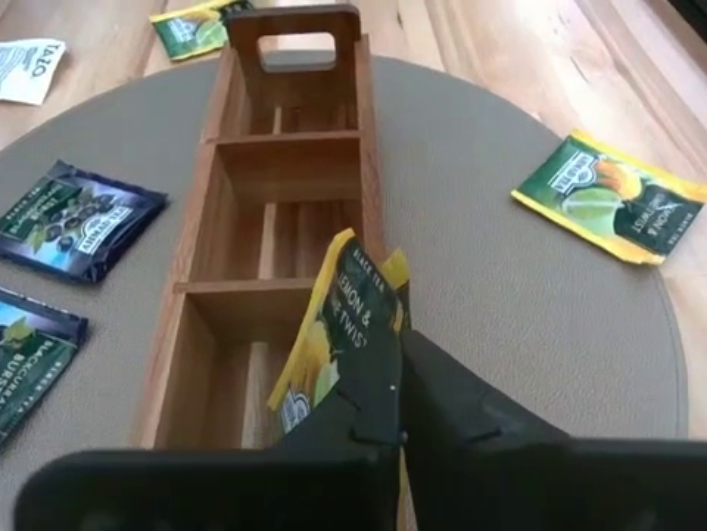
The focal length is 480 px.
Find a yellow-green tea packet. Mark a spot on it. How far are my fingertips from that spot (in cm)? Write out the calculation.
Where the fingertips would meet: pixel (402, 348), depth ~ 10.9 cm
Yellow-green tea packet: pixel (609, 196), depth ~ 23.9 cm
Ahead = object depth - fingertip depth = 23.9 - 10.9 = 13.0 cm
Right of the fingertips ~ 11.6 cm
Down from the fingertips ~ -5.4 cm
Distance = sqrt(ahead**2 + right**2 + down**2) = sqrt(13.0**2 + 11.6**2 + (-5.4)**2) = 18.2 cm
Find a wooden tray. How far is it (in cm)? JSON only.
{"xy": [285, 189], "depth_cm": 23.4}
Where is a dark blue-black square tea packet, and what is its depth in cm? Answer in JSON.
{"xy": [68, 229], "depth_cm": 24.0}
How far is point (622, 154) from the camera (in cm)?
25.9
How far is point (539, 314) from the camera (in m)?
0.209
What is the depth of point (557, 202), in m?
0.241
